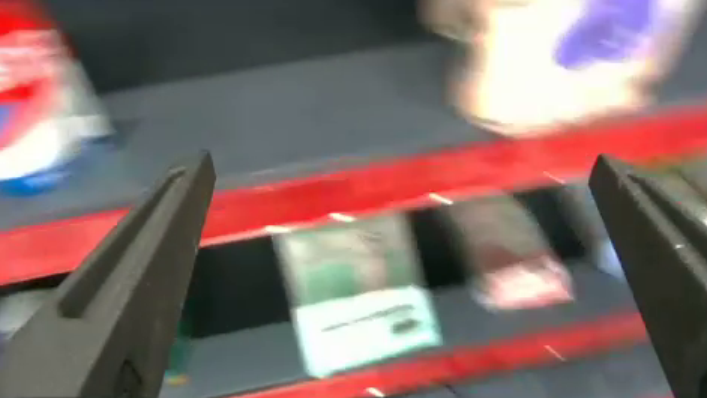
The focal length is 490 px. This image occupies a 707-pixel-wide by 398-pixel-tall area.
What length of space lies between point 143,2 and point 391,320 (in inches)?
18.29

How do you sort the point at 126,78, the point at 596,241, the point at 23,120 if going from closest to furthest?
the point at 23,120 → the point at 126,78 → the point at 596,241

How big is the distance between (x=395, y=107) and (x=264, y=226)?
0.459ft

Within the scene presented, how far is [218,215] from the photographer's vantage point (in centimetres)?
35.7

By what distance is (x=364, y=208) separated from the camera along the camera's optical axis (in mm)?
370

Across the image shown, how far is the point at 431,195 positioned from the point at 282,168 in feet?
0.37

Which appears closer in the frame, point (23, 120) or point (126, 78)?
point (23, 120)

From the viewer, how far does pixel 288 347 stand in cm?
67.1

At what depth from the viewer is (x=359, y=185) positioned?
36.1 cm

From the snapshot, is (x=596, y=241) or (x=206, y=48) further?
(x=596, y=241)

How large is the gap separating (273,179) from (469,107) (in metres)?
0.15

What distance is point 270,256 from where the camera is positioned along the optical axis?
0.76m

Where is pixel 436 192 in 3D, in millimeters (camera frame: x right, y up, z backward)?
(64, 5, -373)

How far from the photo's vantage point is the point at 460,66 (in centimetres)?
42.7

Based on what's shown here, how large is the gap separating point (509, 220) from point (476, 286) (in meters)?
0.11

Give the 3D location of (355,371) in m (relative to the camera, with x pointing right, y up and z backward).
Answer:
(0.004, -0.221, -0.636)

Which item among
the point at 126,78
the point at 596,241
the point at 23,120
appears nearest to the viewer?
the point at 23,120

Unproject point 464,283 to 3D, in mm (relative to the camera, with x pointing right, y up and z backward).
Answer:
(166, -124, -723)

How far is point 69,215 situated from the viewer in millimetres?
348

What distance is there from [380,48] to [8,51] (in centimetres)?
28.2

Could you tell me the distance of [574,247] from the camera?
2.454 ft

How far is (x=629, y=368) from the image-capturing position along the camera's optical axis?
3.207ft

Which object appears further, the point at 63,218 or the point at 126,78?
the point at 126,78
